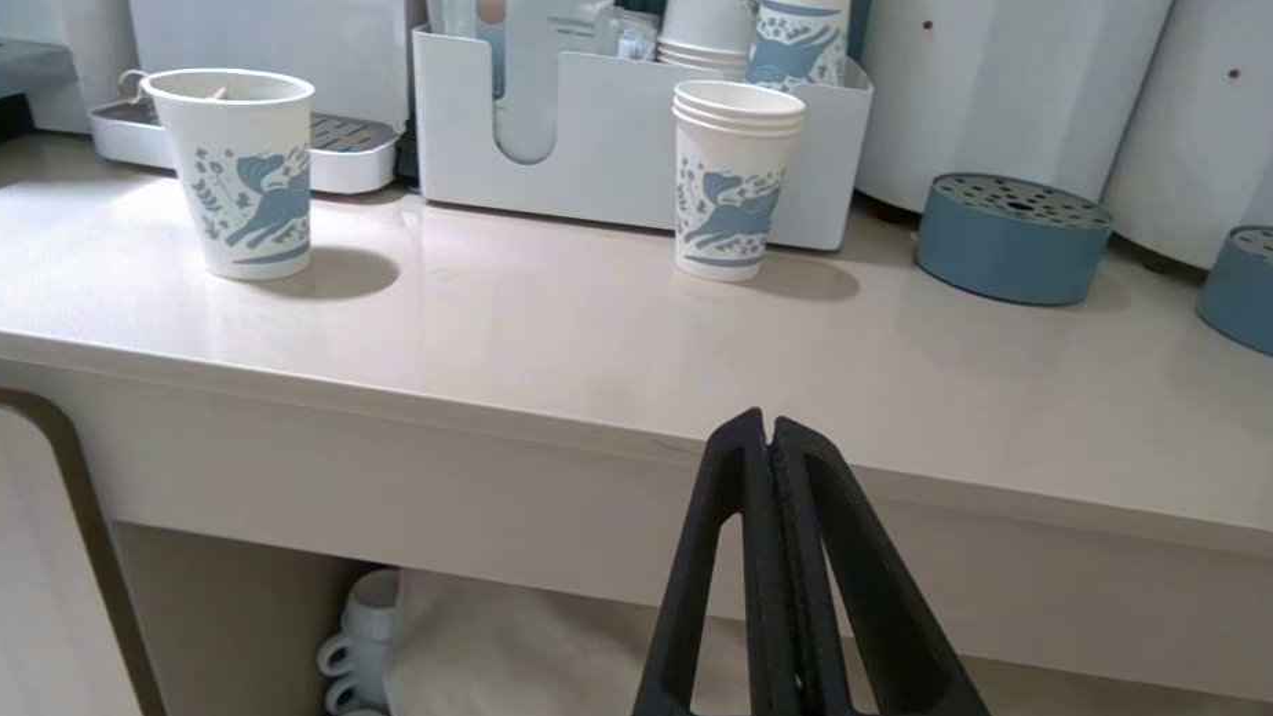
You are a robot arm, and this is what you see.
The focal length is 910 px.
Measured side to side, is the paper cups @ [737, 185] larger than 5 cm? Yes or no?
yes
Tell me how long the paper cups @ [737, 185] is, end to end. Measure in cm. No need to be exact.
11 cm
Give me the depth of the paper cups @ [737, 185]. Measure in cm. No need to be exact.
50 cm
